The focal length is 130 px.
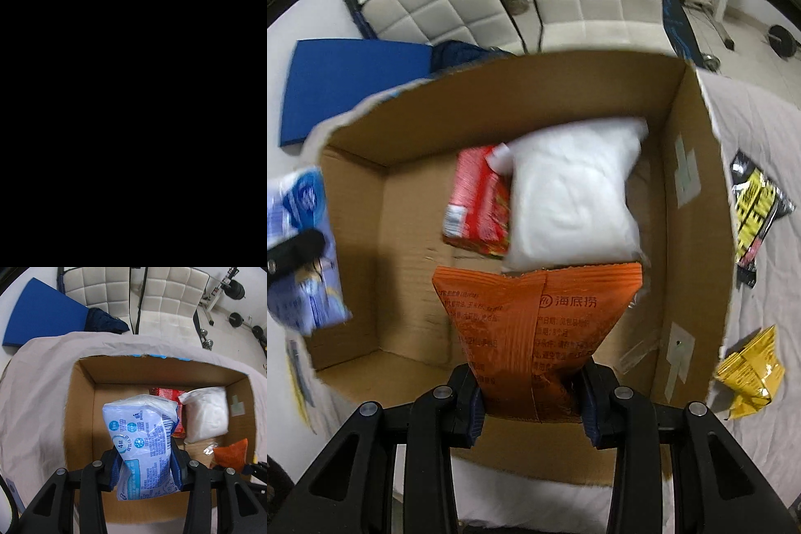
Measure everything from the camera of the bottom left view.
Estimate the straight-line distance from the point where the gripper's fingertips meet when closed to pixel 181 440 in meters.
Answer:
0.16

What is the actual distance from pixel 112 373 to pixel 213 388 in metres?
0.21

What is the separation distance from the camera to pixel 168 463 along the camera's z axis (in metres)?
0.09

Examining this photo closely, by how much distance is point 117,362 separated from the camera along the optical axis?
0.20 metres

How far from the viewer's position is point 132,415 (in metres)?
0.09

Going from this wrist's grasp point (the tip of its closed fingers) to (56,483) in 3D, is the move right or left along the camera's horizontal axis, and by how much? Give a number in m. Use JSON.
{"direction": "left", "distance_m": 0.059}

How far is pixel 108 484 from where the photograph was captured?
2.43 inches

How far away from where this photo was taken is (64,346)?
28.2 centimetres

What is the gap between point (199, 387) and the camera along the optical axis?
0.28 metres

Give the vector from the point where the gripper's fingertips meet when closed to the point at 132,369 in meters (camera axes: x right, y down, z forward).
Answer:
(-0.013, -0.095, 0.088)

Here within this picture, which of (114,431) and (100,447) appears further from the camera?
(100,447)

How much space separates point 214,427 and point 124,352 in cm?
26.1

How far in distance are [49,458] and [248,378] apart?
0.47 m

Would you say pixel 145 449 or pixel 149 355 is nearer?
pixel 145 449

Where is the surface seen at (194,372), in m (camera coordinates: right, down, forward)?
(0.114, -0.054, 0.213)

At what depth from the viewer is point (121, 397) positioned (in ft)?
0.88

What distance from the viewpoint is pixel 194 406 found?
0.22m

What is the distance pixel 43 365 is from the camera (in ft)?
0.87

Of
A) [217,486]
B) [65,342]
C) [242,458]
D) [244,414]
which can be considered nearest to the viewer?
[217,486]

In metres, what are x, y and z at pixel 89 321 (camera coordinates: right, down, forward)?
(-0.250, -0.436, 0.567)

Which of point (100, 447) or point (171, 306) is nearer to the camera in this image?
point (100, 447)

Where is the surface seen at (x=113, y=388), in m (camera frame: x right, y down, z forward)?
(-0.043, -0.026, 0.271)

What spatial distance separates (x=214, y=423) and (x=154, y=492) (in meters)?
0.19

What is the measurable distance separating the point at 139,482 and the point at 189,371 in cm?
20.3

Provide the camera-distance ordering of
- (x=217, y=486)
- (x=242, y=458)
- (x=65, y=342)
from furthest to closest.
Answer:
1. (x=65, y=342)
2. (x=242, y=458)
3. (x=217, y=486)

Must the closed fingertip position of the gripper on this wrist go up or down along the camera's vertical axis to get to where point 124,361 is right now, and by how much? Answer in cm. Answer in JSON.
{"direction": "up", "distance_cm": 10.2}

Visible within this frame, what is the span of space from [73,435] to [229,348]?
1830 millimetres
